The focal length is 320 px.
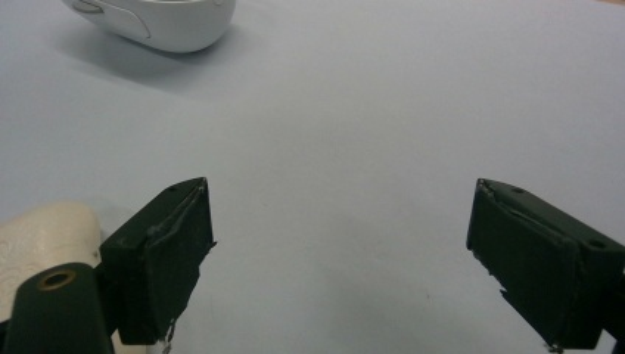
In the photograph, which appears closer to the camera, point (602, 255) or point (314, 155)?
point (602, 255)

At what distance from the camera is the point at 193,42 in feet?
0.73

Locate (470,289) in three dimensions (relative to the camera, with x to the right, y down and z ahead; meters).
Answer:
(0.075, 0.053, 0.150)

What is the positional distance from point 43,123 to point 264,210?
0.16m

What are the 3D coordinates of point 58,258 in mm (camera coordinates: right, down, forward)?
(-98, 32, 123)

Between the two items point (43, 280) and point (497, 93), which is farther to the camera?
point (497, 93)

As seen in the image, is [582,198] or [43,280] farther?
[582,198]

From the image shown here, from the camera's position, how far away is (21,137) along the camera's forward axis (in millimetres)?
197

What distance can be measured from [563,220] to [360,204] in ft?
0.35

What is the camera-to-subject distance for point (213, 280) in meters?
0.15

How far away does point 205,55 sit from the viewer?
24.4cm

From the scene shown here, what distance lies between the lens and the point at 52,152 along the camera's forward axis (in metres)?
0.19

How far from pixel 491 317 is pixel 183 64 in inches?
9.79

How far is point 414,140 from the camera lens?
20.0 centimetres

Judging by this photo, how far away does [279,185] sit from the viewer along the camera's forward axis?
180 millimetres

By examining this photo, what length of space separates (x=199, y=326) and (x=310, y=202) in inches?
3.09

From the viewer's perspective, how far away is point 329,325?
5.55 inches
